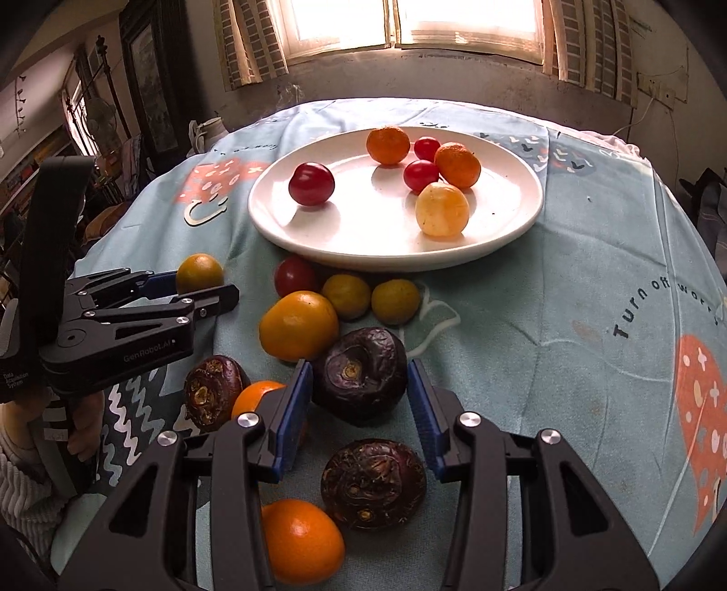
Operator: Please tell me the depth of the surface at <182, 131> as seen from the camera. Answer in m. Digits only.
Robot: 1.095
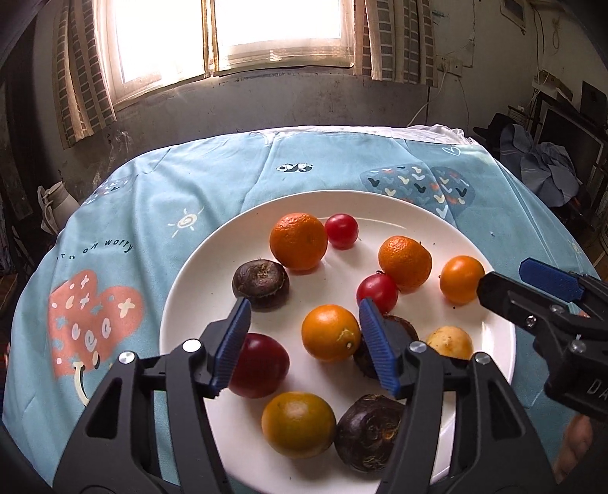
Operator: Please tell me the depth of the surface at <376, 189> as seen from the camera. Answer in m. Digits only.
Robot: 0.257
